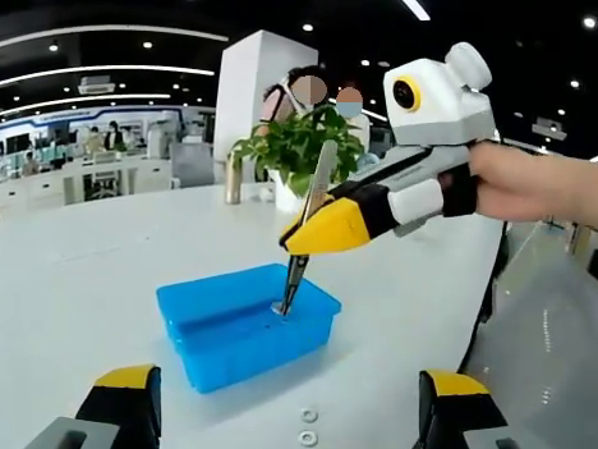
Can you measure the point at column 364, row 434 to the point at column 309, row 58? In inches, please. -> Best guess: 145.1 inches.
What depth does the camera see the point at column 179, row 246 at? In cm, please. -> Roughly 51.5 centimetres.
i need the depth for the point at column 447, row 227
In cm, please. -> It's 88.2 centimetres away.
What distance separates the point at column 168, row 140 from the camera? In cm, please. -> It's roughly 303.3 centimetres from the lens.
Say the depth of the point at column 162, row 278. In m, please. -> 0.389 metres.
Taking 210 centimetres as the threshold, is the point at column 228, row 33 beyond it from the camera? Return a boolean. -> true
